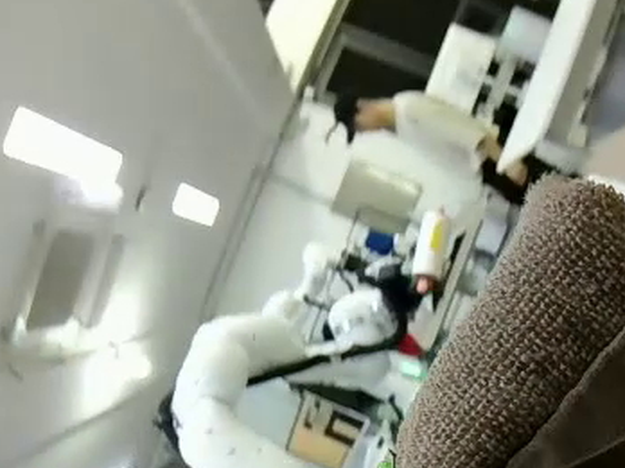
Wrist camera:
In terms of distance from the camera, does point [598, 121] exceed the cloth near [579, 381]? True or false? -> true
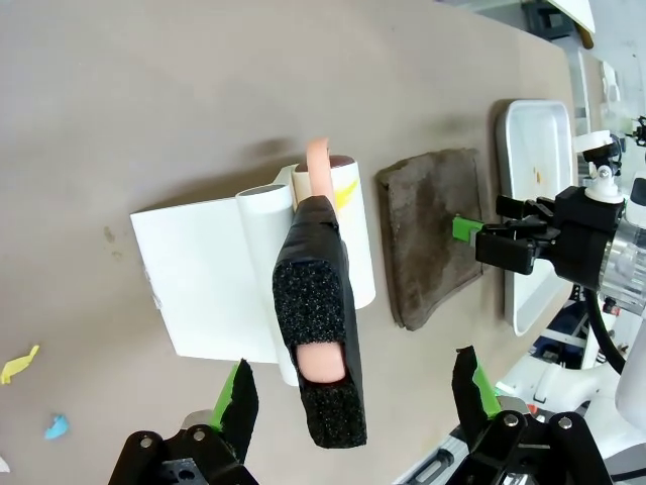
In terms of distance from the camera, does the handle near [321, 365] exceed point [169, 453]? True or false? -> true
